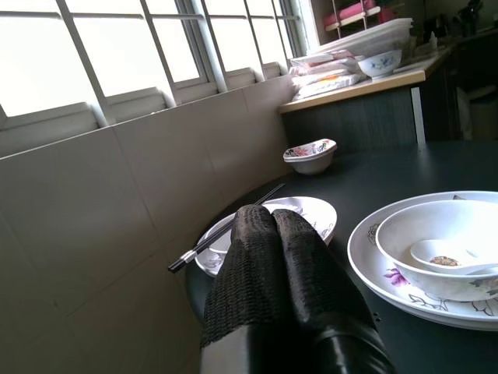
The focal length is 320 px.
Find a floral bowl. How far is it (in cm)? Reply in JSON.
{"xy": [310, 159], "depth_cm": 72.2}
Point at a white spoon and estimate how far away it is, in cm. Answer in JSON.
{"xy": [443, 256], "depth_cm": 32.7}
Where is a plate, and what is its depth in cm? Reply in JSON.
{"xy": [374, 269], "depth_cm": 33.8}
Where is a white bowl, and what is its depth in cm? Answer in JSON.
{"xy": [377, 66], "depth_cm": 79.9}
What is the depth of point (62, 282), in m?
0.439
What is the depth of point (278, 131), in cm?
90.8
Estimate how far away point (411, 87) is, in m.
0.732
